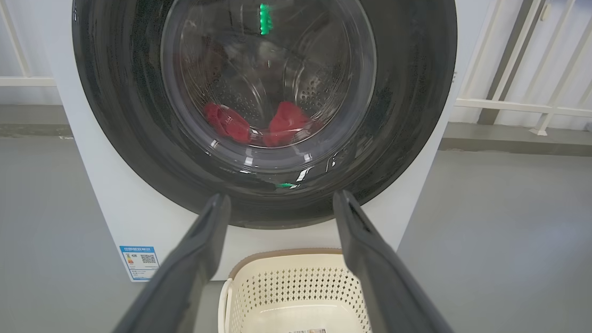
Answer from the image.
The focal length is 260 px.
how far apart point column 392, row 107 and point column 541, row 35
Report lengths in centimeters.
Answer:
About 128.2 centimeters.
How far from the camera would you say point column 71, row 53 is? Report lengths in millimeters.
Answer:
About 295 millimeters.
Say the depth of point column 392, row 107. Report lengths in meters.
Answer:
About 0.349 meters.
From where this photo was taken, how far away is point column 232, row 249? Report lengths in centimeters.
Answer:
About 50.3 centimeters.
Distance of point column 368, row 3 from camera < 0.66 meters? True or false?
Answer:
True.
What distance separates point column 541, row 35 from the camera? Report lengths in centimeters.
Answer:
About 107.7 centimeters.
